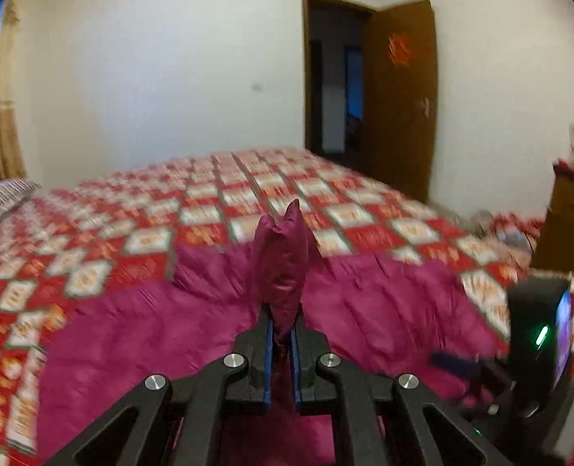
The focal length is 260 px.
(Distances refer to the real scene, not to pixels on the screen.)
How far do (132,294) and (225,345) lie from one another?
0.14m

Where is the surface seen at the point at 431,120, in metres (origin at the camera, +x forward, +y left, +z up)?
(1.694, -1.178, 0.925)

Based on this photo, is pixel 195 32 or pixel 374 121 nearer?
pixel 195 32

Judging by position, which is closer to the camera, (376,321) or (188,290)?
(376,321)

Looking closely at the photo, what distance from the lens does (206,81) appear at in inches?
66.11

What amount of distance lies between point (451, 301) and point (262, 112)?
6.791ft

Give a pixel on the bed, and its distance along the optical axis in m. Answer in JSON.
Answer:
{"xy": [234, 191], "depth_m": 0.649}

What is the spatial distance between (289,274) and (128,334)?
7.89 inches

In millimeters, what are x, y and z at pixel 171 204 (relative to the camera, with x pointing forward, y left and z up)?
(578, 281, 72)

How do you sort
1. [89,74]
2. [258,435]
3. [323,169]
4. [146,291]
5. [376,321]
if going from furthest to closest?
[89,74] → [323,169] → [146,291] → [376,321] → [258,435]

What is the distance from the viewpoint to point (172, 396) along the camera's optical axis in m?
0.06

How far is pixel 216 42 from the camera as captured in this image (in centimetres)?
155.0

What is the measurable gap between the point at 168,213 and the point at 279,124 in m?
1.78

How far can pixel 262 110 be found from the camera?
195.1 cm

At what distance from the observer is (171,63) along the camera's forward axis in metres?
1.50

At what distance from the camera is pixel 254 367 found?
0.252ft

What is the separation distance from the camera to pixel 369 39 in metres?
1.96

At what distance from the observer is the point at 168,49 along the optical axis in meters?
1.44
